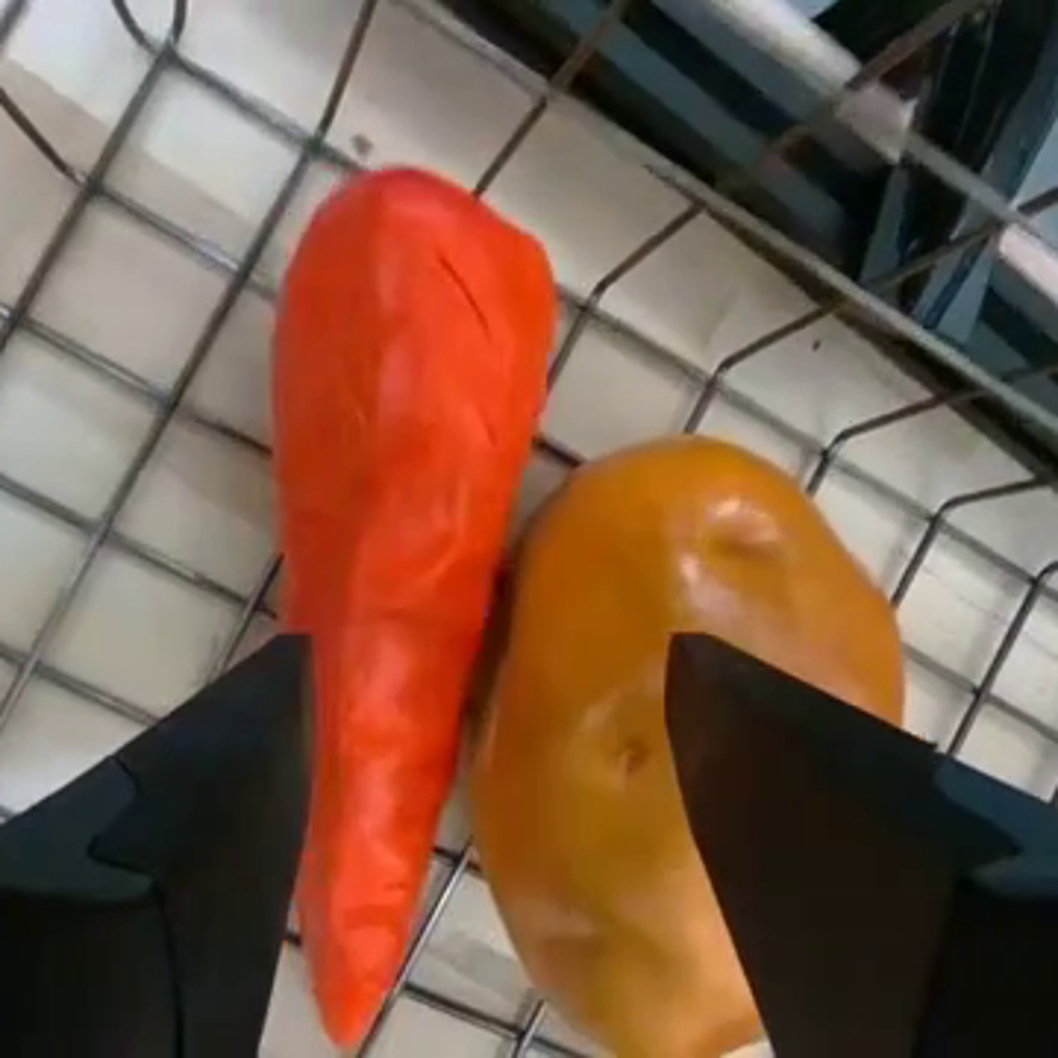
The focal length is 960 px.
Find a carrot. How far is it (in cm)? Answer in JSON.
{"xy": [412, 336], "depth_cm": 14.0}
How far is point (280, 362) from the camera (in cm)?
14.9
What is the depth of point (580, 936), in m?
0.13
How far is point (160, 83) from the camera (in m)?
0.17
